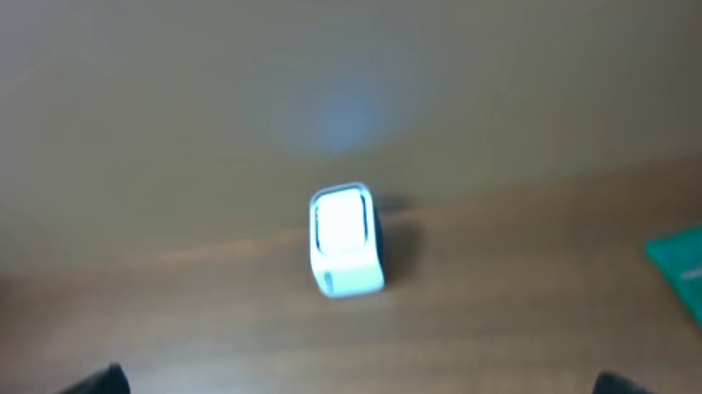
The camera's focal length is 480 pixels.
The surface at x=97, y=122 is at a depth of 677 mm.
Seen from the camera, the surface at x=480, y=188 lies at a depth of 693 mm.
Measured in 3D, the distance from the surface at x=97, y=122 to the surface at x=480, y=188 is 551 mm.
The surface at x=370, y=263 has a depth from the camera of 597 mm.
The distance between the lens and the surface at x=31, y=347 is 772 mm.
